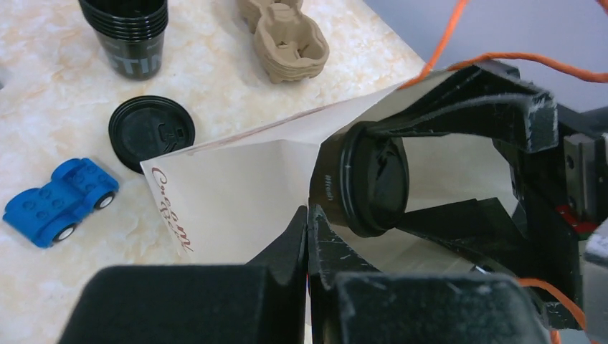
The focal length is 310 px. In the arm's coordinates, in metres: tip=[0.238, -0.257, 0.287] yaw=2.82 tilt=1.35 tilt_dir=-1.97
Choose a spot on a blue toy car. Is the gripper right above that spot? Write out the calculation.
Blue toy car: at (45, 211)
Where the gripper would land: (235, 282)
Offset right in the image: about -0.198 m
Offset up in the image: about 0.051 m
Image right, in the arm's axes = (cos(yaw), sin(yaw)) = (cos(2.82), sin(2.82)) = (-0.949, 0.316)
Image up, in the arm's axes = (-sin(yaw), cos(yaw)) = (-0.316, -0.949)
Move = offset right * image right + offset up * image up = -0.198 * (-0.949, 0.316) + 0.051 * (-0.316, -0.949) = (0.172, -0.111) m
Goal = tip + move = (0.238, -0.257) + (0.172, -0.111) = (0.410, -0.368) m
Distance to move = sqrt(0.172^2 + (-0.111)^2) = 0.205 m
Lined up (within 0.02 m)? 0.205 >= 0.02, so no
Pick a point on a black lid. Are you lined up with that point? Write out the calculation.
Black lid: at (150, 128)
Where the gripper would land: (235, 282)
Offset right in the image: about -0.126 m
Offset up in the image: about 0.164 m
Image right, in the arm's axes = (cos(yaw), sin(yaw)) = (cos(2.82), sin(2.82)) = (-0.949, 0.316)
Image up, in the arm's axes = (-sin(yaw), cos(yaw)) = (-0.316, -0.949)
Move = offset right * image right + offset up * image up = -0.126 * (-0.949, 0.316) + 0.164 * (-0.316, -0.949) = (0.068, -0.195) m
Goal = tip + move = (0.238, -0.257) + (0.068, -0.195) = (0.306, -0.452) m
Distance to move = sqrt(0.068^2 + (-0.195)^2) = 0.207 m
Lined up (within 0.02 m)? 0.207 >= 0.02, so no
